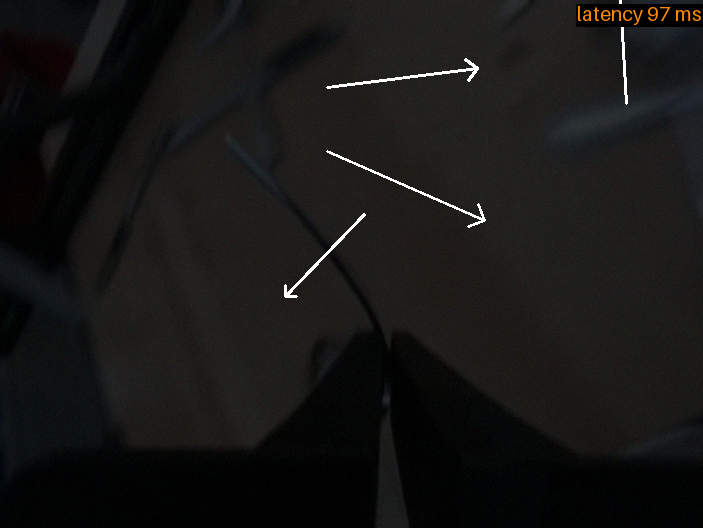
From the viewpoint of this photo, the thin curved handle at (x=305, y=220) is 12.4 inches away.
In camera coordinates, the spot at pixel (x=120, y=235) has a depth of 19.4 inches.
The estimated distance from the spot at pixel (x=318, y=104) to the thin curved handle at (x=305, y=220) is 3.0 inches.
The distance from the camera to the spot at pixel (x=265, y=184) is 13.5 inches.
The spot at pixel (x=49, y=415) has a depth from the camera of 105.0 inches.
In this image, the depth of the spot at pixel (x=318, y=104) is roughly 12.4 inches.
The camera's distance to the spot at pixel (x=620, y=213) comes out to 7.8 inches.
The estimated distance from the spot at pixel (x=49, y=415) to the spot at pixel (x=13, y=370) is 24.4 inches.
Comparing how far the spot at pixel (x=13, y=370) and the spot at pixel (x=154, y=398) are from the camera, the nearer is the spot at pixel (x=154, y=398).
